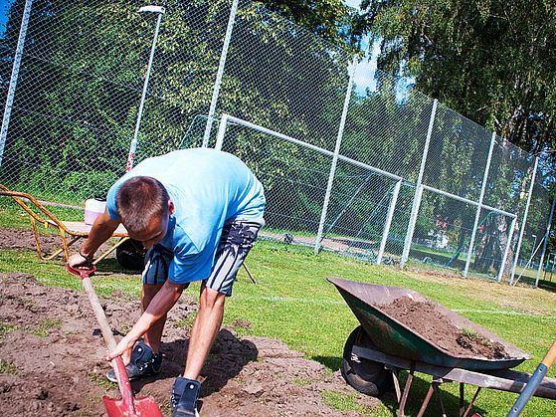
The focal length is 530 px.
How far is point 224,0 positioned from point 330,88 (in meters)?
2.67

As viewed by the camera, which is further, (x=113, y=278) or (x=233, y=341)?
(x=113, y=278)

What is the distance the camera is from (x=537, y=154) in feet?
66.8

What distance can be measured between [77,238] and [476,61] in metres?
16.1

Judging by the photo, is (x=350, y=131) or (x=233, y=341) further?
(x=350, y=131)

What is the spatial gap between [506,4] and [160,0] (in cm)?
1328

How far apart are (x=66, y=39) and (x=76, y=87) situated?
720 millimetres

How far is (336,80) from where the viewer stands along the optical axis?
10.5 meters

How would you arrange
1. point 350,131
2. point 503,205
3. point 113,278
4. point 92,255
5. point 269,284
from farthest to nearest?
point 503,205 → point 350,131 → point 269,284 → point 113,278 → point 92,255

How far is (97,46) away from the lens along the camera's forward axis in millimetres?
8587

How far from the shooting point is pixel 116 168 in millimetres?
8819

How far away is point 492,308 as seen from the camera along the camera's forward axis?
9938 mm

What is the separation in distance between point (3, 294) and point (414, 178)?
10233mm

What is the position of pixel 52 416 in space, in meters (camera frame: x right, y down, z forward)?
(-1.07, 0.99, 2.57)

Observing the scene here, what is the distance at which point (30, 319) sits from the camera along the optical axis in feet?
12.0

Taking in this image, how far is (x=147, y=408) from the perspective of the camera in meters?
2.60

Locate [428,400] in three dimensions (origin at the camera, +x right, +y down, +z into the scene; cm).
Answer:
(89, 113, 310)

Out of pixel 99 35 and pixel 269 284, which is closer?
pixel 269 284

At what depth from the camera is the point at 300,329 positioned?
4968mm

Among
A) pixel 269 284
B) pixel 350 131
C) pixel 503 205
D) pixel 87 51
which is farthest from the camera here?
pixel 503 205

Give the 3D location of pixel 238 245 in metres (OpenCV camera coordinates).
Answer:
(-0.23, 0.21, 3.09)

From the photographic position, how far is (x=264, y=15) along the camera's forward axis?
9341mm

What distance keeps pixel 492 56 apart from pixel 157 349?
17.8m
